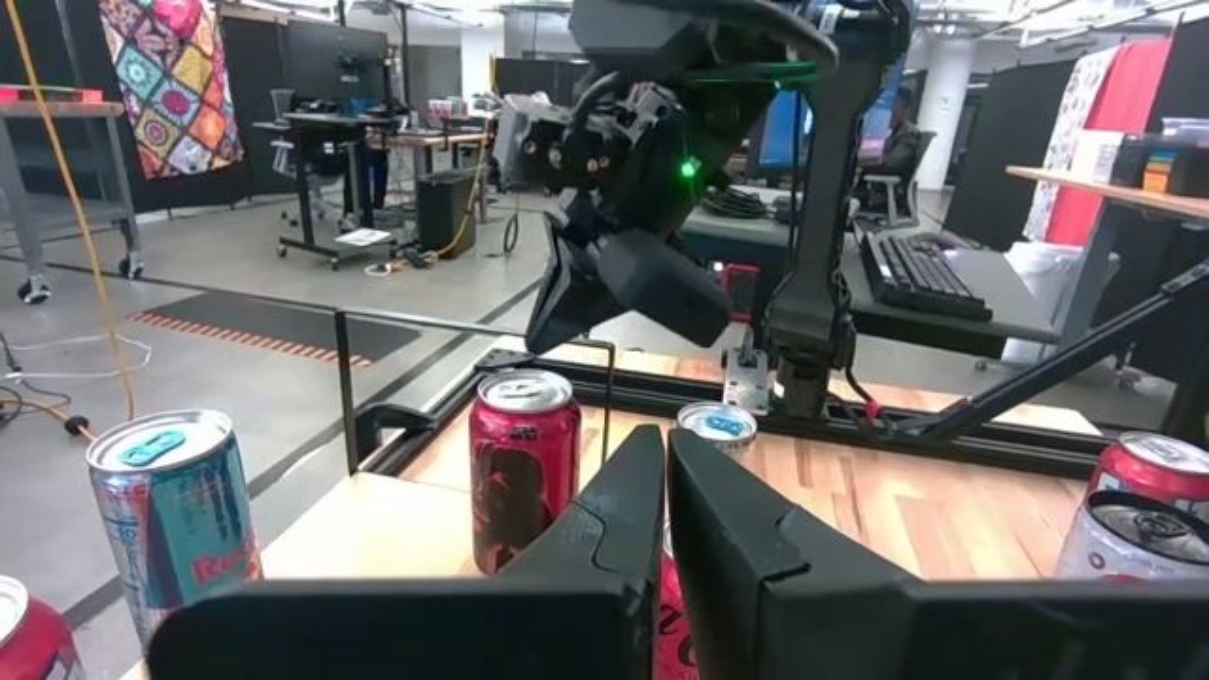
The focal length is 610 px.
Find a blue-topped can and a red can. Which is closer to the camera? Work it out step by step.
Blue-topped can: pixel (720, 422), depth: about 40.9 cm
Red can: pixel (526, 418), depth: about 33.6 cm
Compare the depths: 33.6 < 40.9
Answer: red can
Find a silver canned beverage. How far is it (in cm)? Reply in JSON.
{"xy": [165, 465], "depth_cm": 24.8}
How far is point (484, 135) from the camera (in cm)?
491.1
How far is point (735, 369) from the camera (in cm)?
76.9
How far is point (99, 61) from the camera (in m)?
4.148
